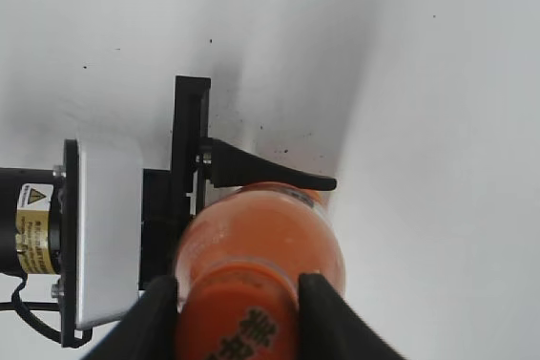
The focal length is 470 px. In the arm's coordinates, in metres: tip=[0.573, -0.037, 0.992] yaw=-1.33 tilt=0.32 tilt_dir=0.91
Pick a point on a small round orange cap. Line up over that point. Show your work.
Small round orange cap: at (238, 347)
Going straight down, the gripper lands at: (240, 309)
Error right in the picture ≈ 0.003 m
Error up in the picture ≈ -0.002 m
Picture right, in the arm's axes = (cos(yaw), sin(yaw)) = (cos(-1.33), sin(-1.33)) = (0.238, -0.971)
Picture up, in the arm's axes = (-sin(yaw), cos(yaw)) = (0.971, 0.238)
Move = error right * picture right + error up * picture up = 0.003 * (0.238, -0.971) + (-0.002) * (0.971, 0.238) = (-0.001, -0.003) m
New position = tip + move = (0.573, -0.037) + (-0.001, -0.003) = (0.572, -0.040) m
Distance to move = sqrt((-0.001)^2 + (-0.003)^2) = 0.003 m
Already lined up (within 0.02 m)? 0.003 < 0.02, so yes
